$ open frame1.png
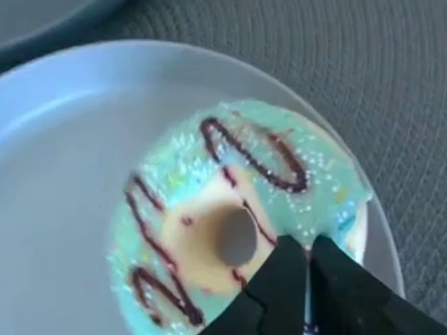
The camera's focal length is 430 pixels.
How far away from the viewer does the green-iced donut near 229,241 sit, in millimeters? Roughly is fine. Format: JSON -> {"result_mm": 130}
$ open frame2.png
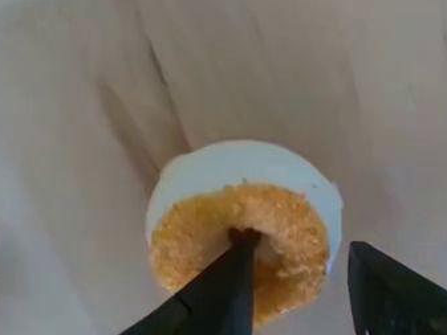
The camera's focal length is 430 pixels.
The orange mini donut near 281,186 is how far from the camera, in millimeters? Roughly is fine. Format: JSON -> {"result_mm": 100}
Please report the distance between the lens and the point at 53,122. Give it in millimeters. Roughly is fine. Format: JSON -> {"result_mm": 121}
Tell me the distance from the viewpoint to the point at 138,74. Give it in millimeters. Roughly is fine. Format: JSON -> {"result_mm": 116}
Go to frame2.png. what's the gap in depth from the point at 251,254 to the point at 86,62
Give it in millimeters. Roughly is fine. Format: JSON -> {"result_mm": 22}
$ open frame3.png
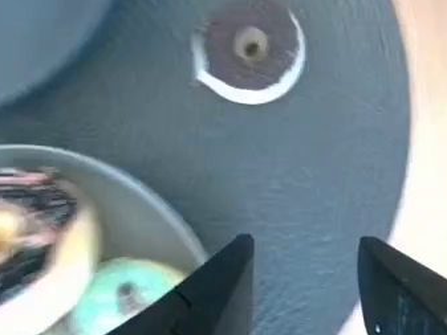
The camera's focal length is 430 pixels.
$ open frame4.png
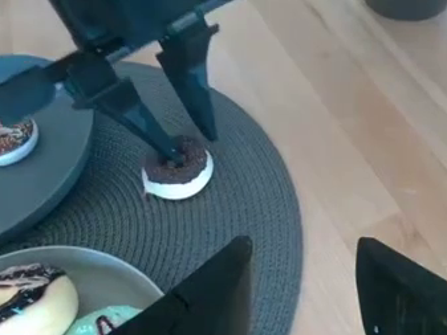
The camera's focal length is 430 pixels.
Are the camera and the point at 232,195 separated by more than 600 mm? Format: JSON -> {"result": false}
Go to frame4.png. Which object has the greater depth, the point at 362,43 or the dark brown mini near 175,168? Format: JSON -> {"result": "point at 362,43"}
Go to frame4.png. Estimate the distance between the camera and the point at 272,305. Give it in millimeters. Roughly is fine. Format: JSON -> {"result_mm": 252}
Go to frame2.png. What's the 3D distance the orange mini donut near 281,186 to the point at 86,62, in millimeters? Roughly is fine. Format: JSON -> {"result_mm": 60}
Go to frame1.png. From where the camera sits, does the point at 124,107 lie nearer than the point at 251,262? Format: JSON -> {"result": false}
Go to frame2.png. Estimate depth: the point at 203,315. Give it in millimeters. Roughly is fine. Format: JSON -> {"result_mm": 66}
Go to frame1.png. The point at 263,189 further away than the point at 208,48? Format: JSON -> {"result": false}
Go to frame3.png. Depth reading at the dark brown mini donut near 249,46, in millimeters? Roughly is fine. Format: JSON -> {"result_mm": 210}
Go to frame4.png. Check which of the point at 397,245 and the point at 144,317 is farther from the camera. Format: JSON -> {"result": "point at 397,245"}
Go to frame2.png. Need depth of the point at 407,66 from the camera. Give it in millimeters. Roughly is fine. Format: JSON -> {"result_mm": 112}
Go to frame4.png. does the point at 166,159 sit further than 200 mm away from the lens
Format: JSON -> {"result": true}
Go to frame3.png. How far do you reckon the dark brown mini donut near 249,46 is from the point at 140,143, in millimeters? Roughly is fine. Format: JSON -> {"result_mm": 70}
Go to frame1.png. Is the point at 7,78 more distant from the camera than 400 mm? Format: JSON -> {"result": false}
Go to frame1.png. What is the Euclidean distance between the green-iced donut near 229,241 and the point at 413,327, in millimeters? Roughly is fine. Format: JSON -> {"result_mm": 75}
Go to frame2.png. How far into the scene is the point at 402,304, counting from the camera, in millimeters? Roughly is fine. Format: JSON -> {"result_mm": 70}
